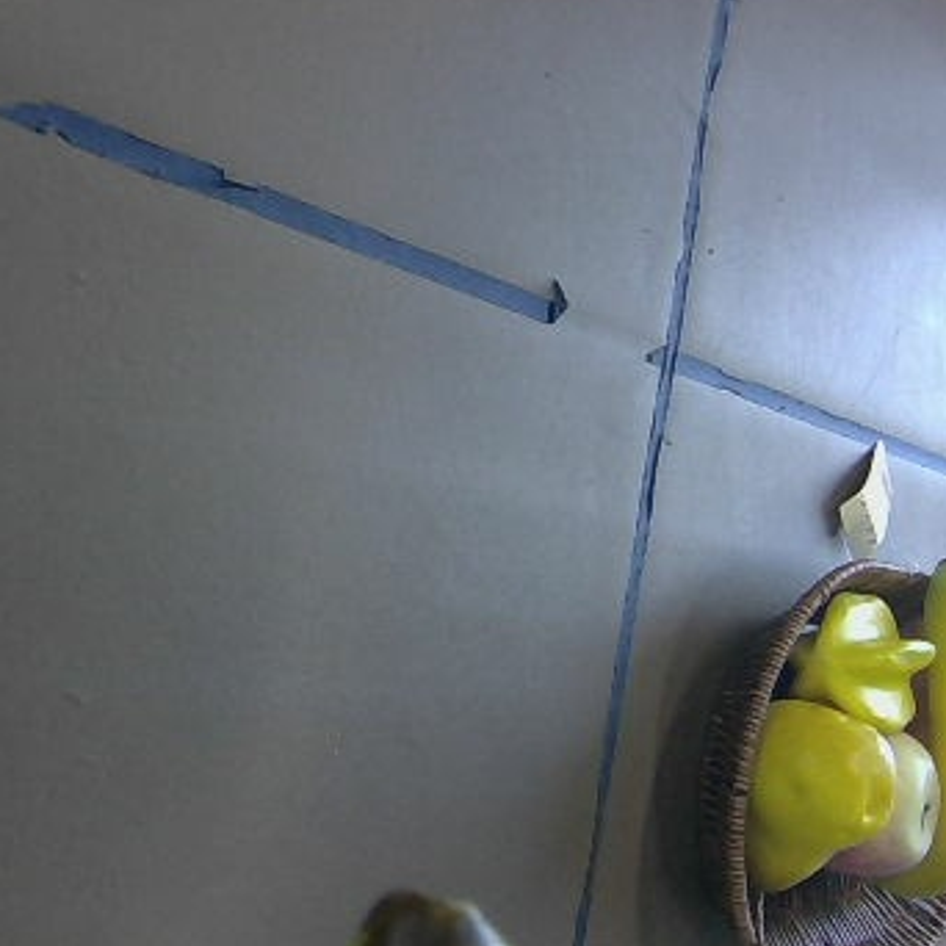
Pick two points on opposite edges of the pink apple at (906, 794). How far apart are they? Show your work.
Real span ≈ 6.9 cm
Endpoints: (870, 875), (927, 749)
Span in the image = √((927 − 870)² + (875 − 749)²) = 138 px
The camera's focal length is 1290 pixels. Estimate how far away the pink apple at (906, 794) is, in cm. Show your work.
Depth = focal length × real span / span in the image = 1290 × 6.9 / 138 = 64.5 cm
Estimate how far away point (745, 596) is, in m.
0.66
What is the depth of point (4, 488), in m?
0.36
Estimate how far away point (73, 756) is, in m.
0.38
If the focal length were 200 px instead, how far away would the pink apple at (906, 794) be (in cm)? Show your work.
Depth = focal length × real span / span in the image = 200 × 6.9 / 138 = 10.0 cm
